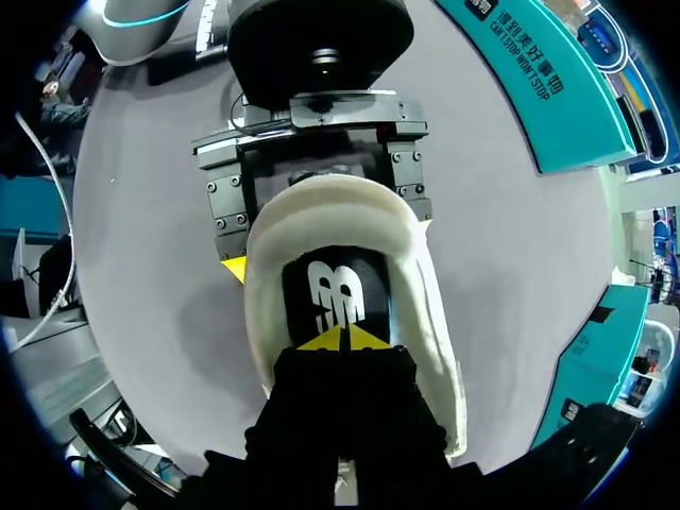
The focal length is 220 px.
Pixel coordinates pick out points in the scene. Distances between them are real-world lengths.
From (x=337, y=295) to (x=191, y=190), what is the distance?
14.7cm

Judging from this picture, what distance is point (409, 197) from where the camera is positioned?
12.9cm

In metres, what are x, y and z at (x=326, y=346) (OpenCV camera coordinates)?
(-0.008, 0.046, 0.094)

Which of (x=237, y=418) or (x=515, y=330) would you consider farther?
(x=515, y=330)

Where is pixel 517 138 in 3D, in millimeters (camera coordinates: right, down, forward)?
(214, -132, 194)

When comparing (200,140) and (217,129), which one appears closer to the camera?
(200,140)

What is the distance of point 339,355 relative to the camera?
8.5 cm

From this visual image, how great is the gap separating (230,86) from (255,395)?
289 mm

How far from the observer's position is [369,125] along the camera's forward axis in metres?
0.112

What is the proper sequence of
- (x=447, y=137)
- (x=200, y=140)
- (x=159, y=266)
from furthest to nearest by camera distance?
(x=447, y=137) → (x=159, y=266) → (x=200, y=140)

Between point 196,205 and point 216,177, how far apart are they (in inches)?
2.86

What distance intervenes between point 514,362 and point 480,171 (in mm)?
228

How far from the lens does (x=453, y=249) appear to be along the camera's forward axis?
178 millimetres

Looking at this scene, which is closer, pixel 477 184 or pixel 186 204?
pixel 186 204

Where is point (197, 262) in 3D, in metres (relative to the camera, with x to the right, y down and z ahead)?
(-0.119, 0.014, 0.153)

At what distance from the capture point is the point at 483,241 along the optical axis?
18.2 cm

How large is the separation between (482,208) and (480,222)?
0.046 feet

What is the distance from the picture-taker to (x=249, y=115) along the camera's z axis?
101 millimetres

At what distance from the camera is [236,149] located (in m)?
0.101

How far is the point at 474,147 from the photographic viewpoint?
0.604ft

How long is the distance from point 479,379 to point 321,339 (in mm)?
205

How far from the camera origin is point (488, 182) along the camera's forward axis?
0.606 ft

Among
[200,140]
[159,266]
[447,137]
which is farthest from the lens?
[447,137]
